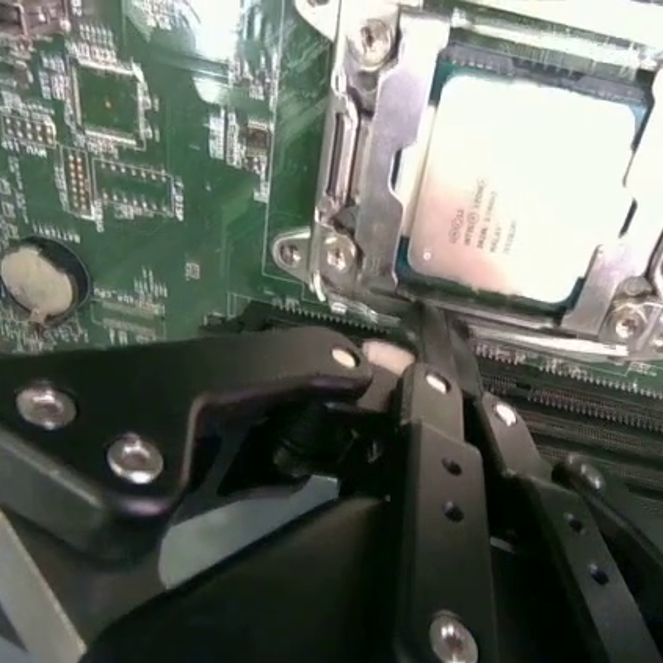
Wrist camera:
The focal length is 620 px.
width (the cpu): 4.4 centimetres
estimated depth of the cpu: 13.0 centimetres
